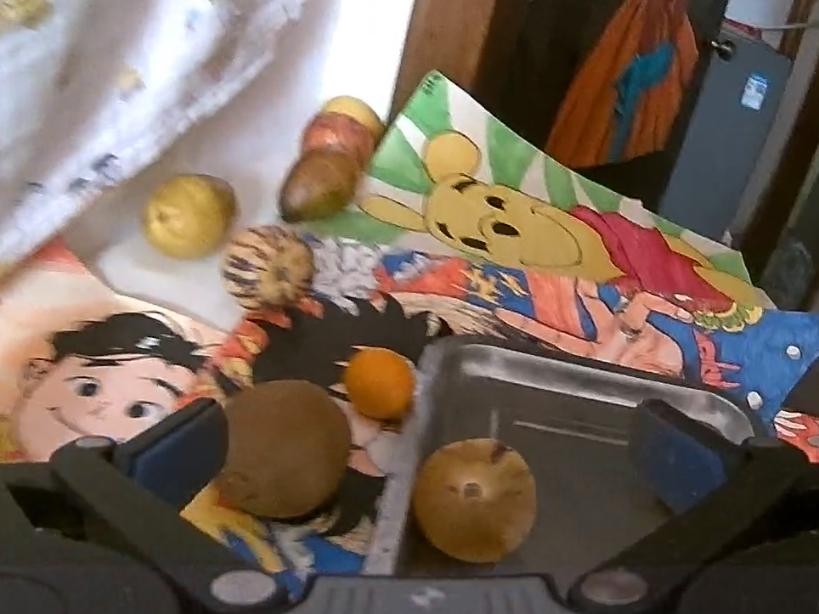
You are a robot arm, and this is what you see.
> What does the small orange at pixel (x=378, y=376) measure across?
0.034 m
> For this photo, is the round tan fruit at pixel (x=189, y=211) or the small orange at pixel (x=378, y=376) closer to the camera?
The small orange
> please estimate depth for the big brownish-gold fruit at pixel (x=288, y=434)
0.228 m
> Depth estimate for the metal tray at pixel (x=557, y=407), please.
0.340 m
